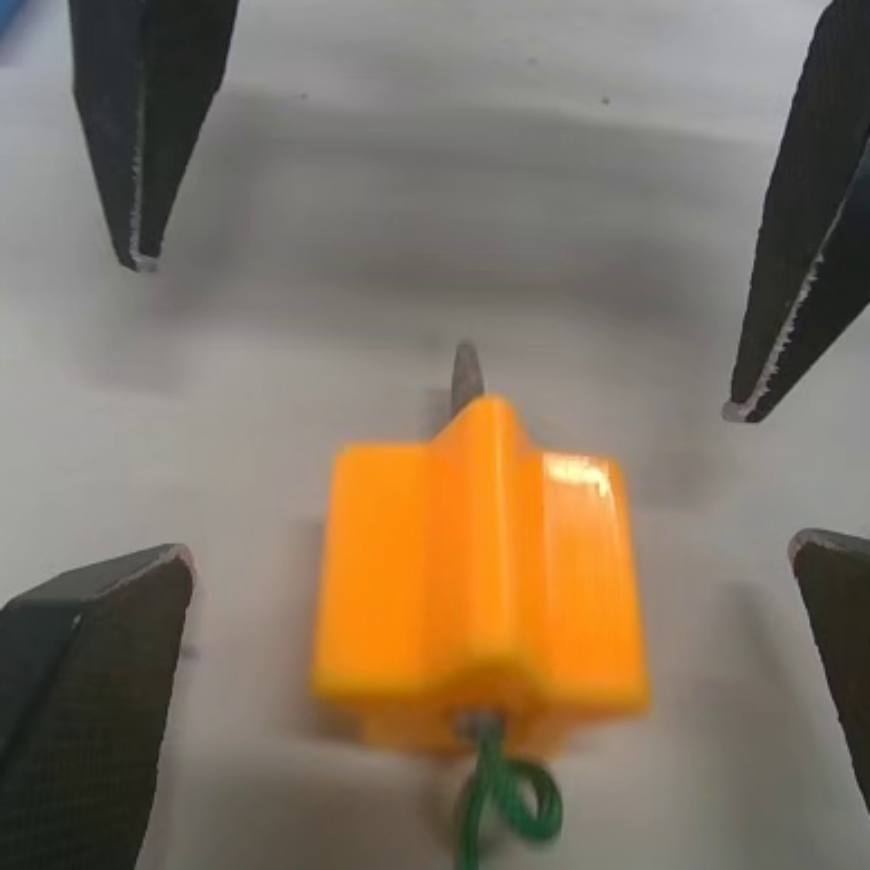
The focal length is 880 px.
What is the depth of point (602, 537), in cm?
9.0
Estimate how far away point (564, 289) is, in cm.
14.0
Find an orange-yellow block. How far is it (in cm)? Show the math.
Pixel: (477, 566)
Endpoints: (323, 573), (634, 573)
Span in pixels = 634 - 323 = 311 px
Actual span ≈ 3.1 cm
Distance from the camera = focal length × actual span / span in pixels = 880 × 3.1 / 311 = 8.8 cm
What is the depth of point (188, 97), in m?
0.105
